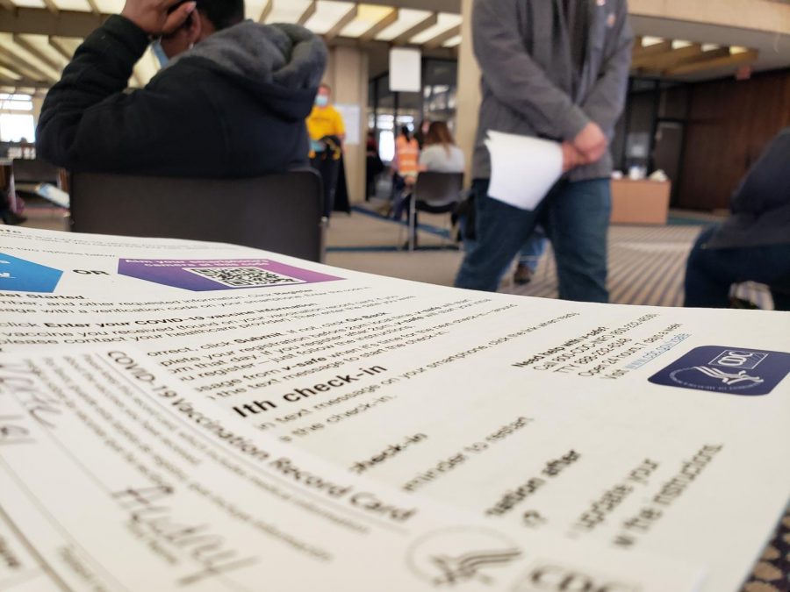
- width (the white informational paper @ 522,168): 23 centimetres
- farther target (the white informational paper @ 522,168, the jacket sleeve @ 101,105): the white informational paper
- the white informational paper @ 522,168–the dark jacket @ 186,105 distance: 88 centimetres
